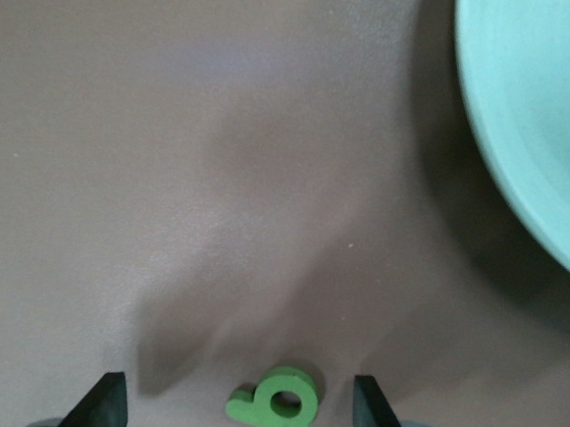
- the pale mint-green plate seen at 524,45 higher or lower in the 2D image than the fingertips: Higher.
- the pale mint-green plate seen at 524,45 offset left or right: 90 mm right.
